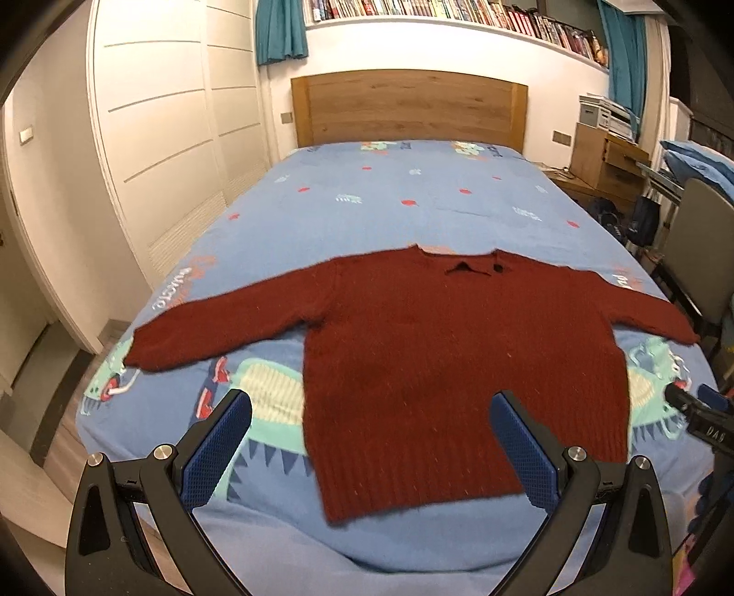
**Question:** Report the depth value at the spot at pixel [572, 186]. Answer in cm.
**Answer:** Depth: 132.6 cm.

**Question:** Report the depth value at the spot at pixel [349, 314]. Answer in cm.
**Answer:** Depth: 42.9 cm.

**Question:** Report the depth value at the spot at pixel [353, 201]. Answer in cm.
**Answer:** Depth: 79.2 cm.

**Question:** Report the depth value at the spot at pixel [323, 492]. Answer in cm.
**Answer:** Depth: 24.7 cm.

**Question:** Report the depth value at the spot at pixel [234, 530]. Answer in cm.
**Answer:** Depth: 20.9 cm.

